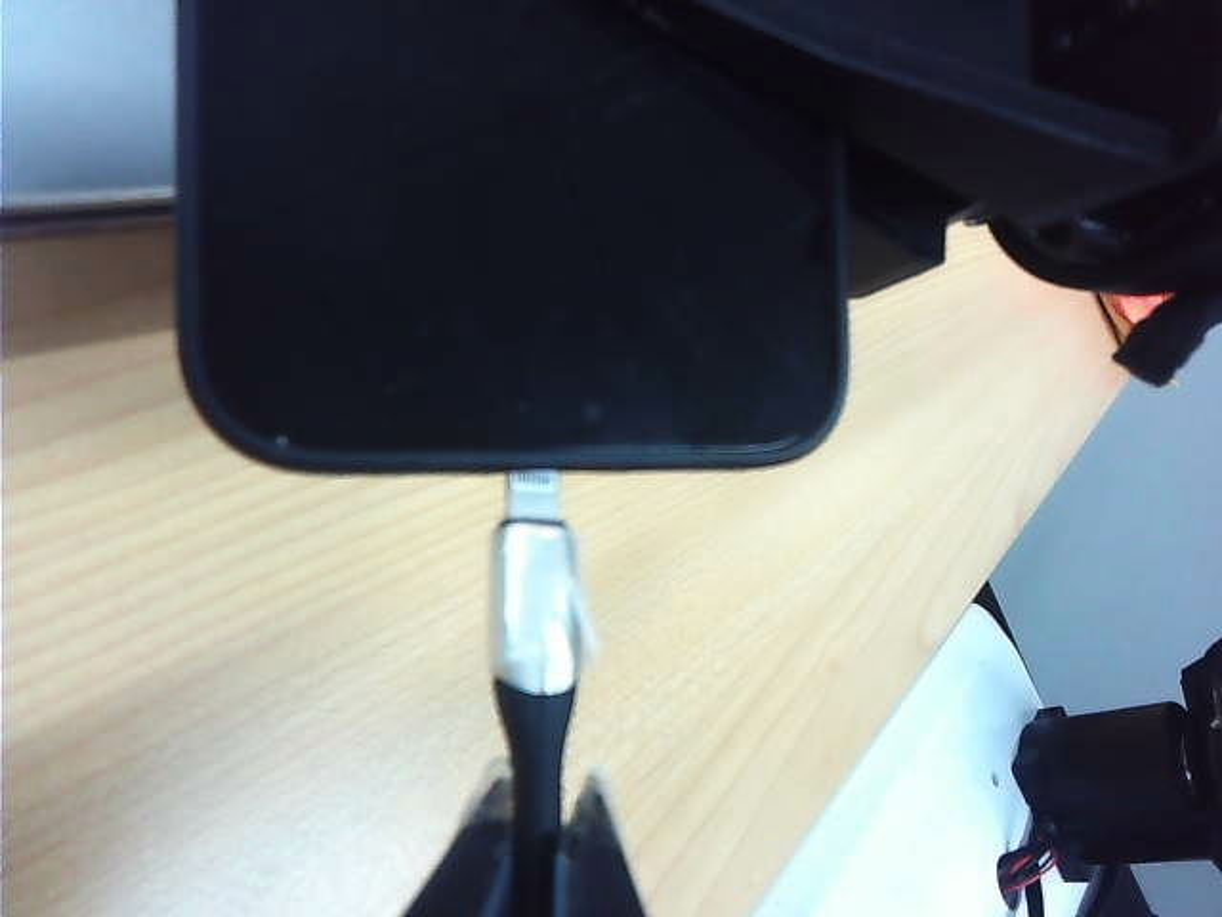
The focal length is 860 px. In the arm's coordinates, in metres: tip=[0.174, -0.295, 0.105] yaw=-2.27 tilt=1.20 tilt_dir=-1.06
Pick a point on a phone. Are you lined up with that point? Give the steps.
Phone: pixel (518, 230)
Going straight down, the gripper lands at: (240, 865)
Gap right in the picture ~ -0.027 m (as if seen from straight overhead; perspective puts the point's pixel right of the landing spot)
Gap up in the picture ~ 0.049 m
Picture right, in the arm's axes = (cos(yaw), sin(yaw)) = (cos(-2.27), sin(-2.27)) = (-0.644, -0.765)
Picture up, in the arm's axes = (-sin(yaw), cos(yaw)) = (0.765, -0.644)
Move = gap right * picture right + gap up * picture up = -0.027 * (-0.644, -0.765) + 0.049 * (0.765, -0.644) = (0.055, -0.011) m
Goal = tip + move = (0.174, -0.295) + (0.055, -0.011) = (0.229, -0.306) m
Length of the move = sqrt(0.055**2 + (-0.011)**2) = 0.056 m
Lined up (within 0.02 m)? 0.056 >= 0.02, so no
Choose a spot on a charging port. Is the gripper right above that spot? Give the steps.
Charging port: pixel (531, 465)
Going straight down, the gripper lands at: (240, 865)
Gap right in the picture ~ -0.017 m (as if seen from straight overhead; perspective puts the point's pixel right of the landing spot)
Gap up in the picture ~ 0.029 m
Picture right, in the arm's axes = (cos(yaw), sin(yaw)) = (cos(-2.27), sin(-2.27)) = (-0.644, -0.765)
Picture up, in the arm's axes = (-sin(yaw), cos(yaw)) = (0.765, -0.644)
Move = gap right * picture right + gap up * picture up = -0.017 * (-0.644, -0.765) + 0.029 * (0.765, -0.644) = (0.033, -0.006) m
Goal = tip + move = (0.174, -0.295) + (0.033, -0.006) = (0.207, -0.301) m
Length of the move = sqrt(0.033**2 + (-0.006)**2) = 0.034 m
Lined up (within 0.02 m)? 0.034 >= 0.02, so no
